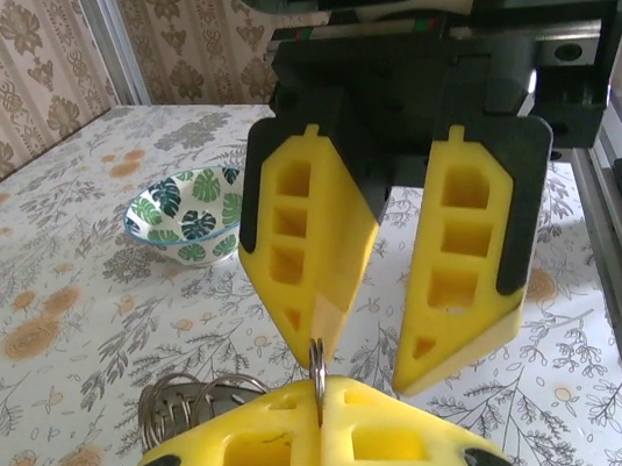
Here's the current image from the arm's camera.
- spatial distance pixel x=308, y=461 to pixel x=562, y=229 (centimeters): 39.9
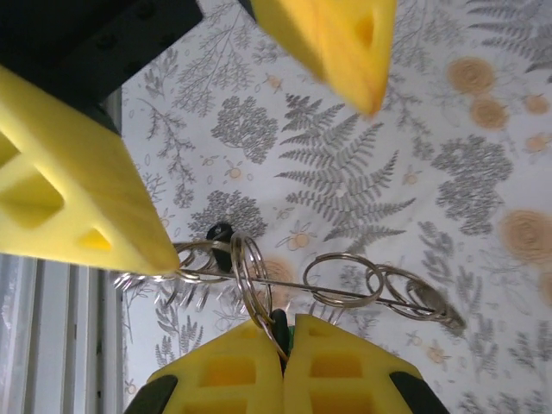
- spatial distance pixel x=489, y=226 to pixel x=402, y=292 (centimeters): 8.3
